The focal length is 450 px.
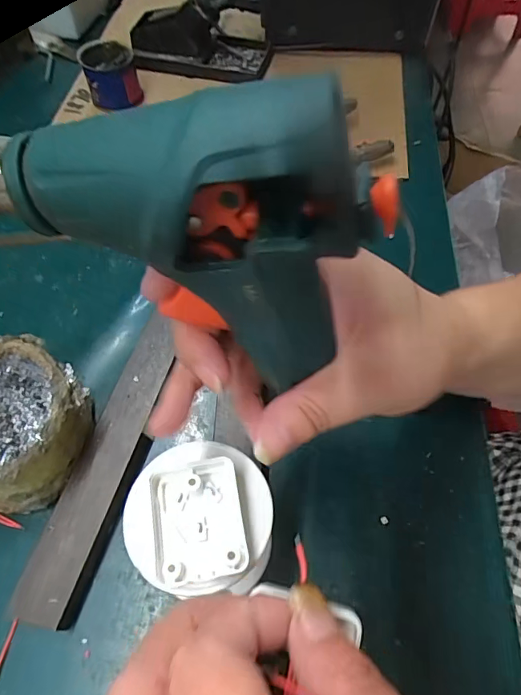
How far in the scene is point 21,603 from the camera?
0.749 ft

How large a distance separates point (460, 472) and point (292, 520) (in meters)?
0.107

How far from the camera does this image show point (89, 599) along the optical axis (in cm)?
24.5

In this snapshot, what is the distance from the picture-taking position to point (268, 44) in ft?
1.637

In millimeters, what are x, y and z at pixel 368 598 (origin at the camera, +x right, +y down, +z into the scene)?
(57, 134, 241)

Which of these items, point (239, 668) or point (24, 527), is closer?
point (239, 668)

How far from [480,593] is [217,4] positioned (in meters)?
0.523

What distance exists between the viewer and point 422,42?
27.69 inches

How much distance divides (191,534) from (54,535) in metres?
0.101

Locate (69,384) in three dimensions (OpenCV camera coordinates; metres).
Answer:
(-0.107, 0.020, 0.254)

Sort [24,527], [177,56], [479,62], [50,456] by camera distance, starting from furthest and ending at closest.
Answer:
[479,62]
[177,56]
[24,527]
[50,456]

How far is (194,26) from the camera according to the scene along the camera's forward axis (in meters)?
0.461

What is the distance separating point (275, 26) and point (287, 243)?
19.89 inches

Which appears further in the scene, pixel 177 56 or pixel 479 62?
pixel 479 62

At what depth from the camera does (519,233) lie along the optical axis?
749 millimetres

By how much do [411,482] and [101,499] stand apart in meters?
0.182

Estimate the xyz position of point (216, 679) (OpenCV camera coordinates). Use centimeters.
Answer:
(-1.1, 8.0, 11.0)

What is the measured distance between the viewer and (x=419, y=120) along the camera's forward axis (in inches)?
22.33

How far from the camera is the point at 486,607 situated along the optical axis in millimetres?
241

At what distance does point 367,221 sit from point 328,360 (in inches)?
2.68

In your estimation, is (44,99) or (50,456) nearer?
(50,456)

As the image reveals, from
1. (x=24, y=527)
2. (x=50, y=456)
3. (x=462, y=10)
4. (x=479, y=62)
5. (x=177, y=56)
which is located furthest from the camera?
(x=479, y=62)

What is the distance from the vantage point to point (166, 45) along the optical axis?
1.541 ft
